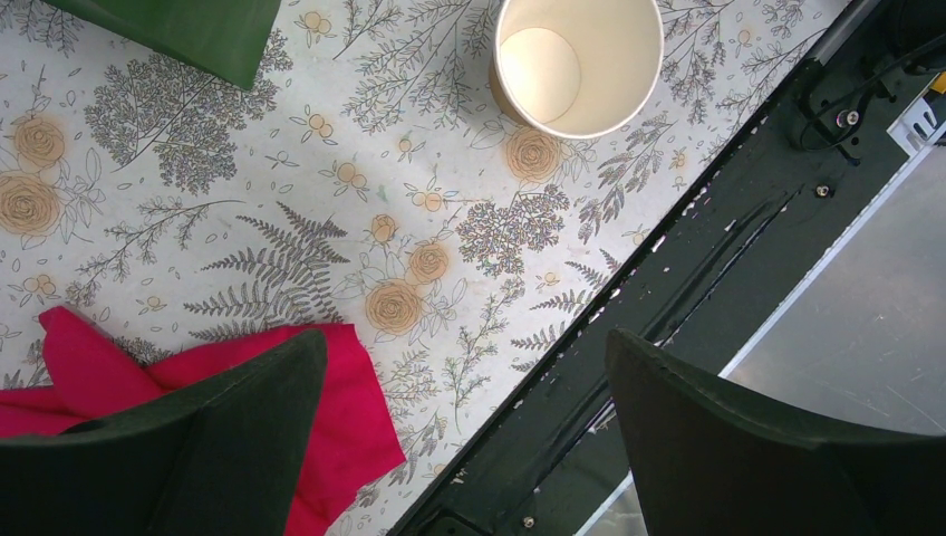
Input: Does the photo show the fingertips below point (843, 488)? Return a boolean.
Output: False
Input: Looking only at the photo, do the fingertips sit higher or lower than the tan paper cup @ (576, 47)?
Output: Lower
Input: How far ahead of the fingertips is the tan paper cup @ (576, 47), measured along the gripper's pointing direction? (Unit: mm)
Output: 230
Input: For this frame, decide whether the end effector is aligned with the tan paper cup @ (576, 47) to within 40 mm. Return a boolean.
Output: False
